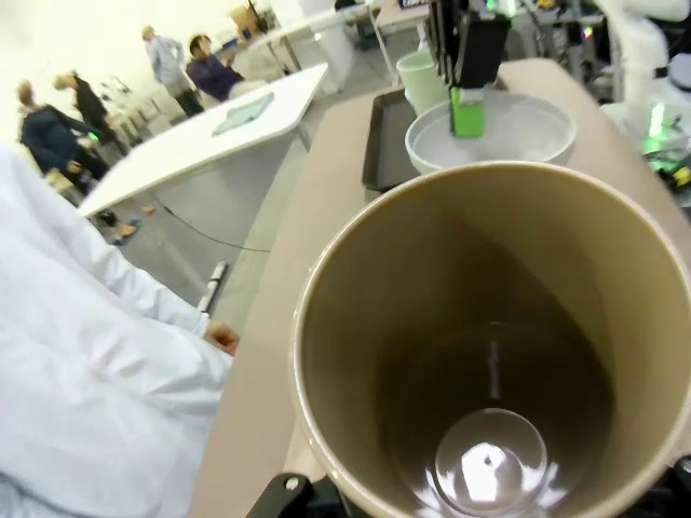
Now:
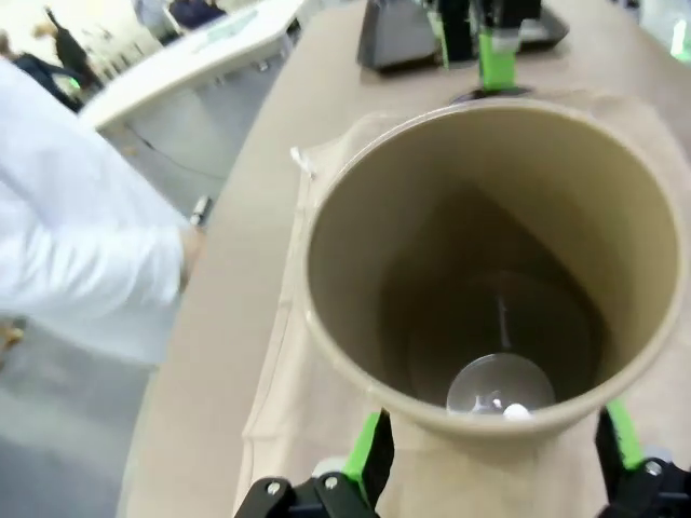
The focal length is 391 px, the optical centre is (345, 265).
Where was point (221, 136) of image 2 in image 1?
[237, 202]
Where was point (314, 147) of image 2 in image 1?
hidden
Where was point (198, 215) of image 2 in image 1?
[215, 280]
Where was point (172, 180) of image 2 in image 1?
[189, 243]
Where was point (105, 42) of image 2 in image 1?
[123, 96]
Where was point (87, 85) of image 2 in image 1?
[105, 141]
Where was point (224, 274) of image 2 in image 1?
[259, 373]
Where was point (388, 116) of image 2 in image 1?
hidden
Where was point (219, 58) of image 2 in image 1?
[239, 146]
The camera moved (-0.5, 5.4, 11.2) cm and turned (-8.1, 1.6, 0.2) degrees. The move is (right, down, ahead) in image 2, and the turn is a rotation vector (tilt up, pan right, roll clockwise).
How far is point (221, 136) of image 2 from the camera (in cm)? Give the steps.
Same point in image 1: (237, 202)
Lens distortion: too large to triangulate
Depth by eye ≈ 250.3 cm
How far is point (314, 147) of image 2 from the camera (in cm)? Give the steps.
Same point in image 1: hidden, so can't triangulate
Depth by eye ≈ 39.6 cm
